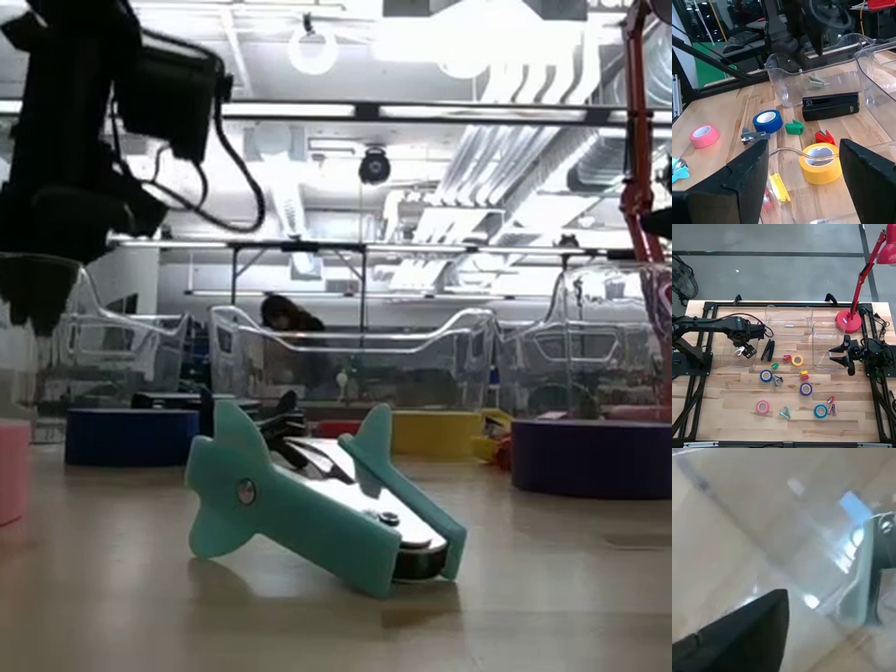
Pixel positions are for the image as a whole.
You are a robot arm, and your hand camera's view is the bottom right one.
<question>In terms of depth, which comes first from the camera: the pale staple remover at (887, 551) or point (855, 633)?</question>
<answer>The pale staple remover at (887, 551) is in front.</answer>
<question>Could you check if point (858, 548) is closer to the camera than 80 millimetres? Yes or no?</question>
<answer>no</answer>
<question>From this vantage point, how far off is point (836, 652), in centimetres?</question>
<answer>Depth: 22.2 centimetres.</answer>
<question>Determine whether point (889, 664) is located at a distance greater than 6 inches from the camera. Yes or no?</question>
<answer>yes</answer>
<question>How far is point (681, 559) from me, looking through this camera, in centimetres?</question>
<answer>Maybe 23.9 centimetres.</answer>
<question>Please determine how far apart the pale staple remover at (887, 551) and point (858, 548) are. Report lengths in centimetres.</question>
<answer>1.8 centimetres or so.</answer>
